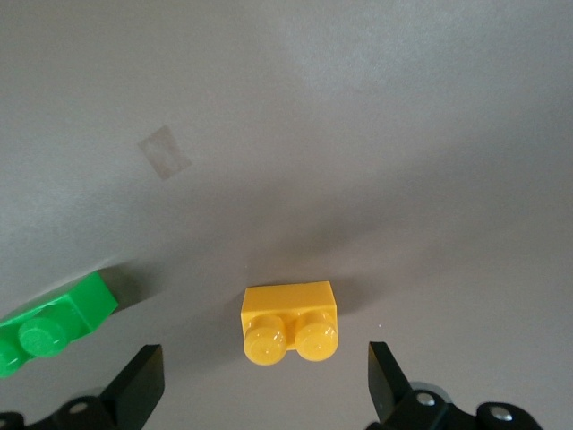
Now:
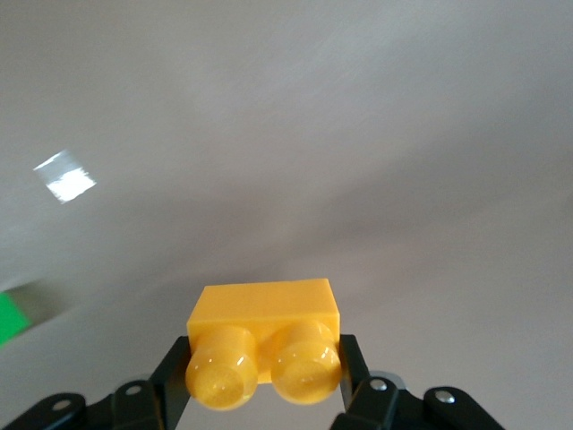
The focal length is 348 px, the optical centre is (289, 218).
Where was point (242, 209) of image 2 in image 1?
[346, 197]
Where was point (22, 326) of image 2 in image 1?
[113, 307]
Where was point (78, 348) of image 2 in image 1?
[164, 333]
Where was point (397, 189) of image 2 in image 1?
[516, 183]
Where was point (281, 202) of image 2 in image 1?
[389, 191]
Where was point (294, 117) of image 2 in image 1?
[412, 100]
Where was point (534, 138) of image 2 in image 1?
out of view
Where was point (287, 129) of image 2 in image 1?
[404, 112]
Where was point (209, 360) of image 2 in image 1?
moved
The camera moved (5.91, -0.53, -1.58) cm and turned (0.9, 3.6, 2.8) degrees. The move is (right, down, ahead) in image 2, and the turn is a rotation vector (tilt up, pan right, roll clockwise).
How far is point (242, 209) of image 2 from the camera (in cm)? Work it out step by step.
Same point in image 1: (346, 197)
Lens distortion: small
Corrected for the turn = (346, 197) rotated by (-0.9, -3.6, -2.8) degrees = (323, 200)
Parallax in x = 323 - 242 = 81 px
Pixels from centre = 323 - 289 = 34 px
Depth = (focal length · move right - pixels from centre · move ahead) / parallax = (348 · 5.91 - 34 · (-1.58)) / 81 = (2056.68 - (-53.72)) / 81 = 2110.4 / 81 = 26.1 cm
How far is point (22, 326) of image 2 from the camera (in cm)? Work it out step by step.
Same point in image 1: (113, 307)
Lens distortion: small
Corrected for the turn = (113, 307) rotated by (-0.9, -3.6, -2.8) degrees = (89, 325)
Parallax in x = 89 - 22 = 67 px
Pixels from centre = 89 - 289 = -200 px
Depth = (focal length · move right - pixels from centre · move ahead) / parallax = (348 · 5.91 - (-200) · (-1.58)) / 67 = (2056.68 - 316) / 67 = 1740.68 / 67 = 26.0 cm
